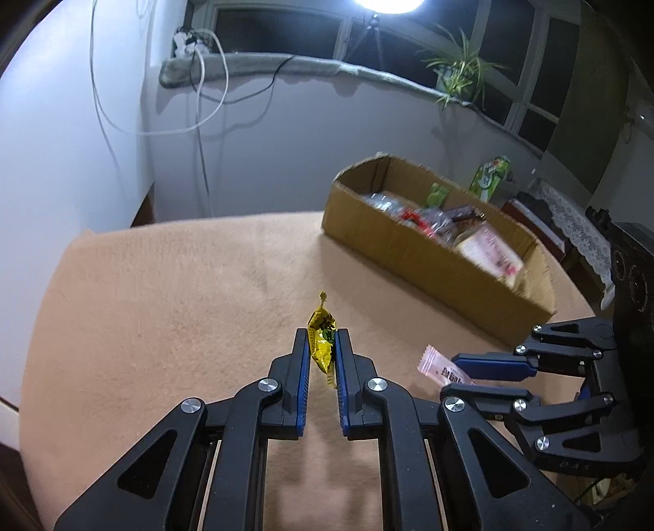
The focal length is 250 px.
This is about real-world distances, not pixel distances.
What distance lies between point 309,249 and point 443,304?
0.145 meters

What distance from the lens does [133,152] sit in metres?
0.377

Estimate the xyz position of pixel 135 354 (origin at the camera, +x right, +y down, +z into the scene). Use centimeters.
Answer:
(-13.5, 6.0, 13.8)

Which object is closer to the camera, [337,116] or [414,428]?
[414,428]

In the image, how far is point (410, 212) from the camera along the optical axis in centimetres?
24.8

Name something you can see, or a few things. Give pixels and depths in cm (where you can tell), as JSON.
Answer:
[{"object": "tan table cover", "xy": [164, 311], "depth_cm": 16.8}, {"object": "yellow candy packet", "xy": [321, 335], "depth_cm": 11.7}, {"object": "cardboard box", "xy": [413, 249], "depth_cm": 20.7}, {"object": "potted plant", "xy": [462, 70]}]

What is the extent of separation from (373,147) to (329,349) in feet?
2.244

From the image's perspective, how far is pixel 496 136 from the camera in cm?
68.7

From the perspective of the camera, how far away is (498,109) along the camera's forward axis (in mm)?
1328

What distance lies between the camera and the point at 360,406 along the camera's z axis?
0.232 feet

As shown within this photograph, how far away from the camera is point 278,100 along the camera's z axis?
0.495 metres

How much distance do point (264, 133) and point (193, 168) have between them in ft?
0.672

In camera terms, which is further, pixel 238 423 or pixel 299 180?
pixel 299 180

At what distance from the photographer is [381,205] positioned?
9.46 inches

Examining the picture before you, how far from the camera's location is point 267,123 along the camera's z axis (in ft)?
1.740

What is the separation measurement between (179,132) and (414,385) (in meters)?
0.670

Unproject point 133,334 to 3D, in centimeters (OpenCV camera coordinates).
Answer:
(-14.4, 4.8, 14.8)
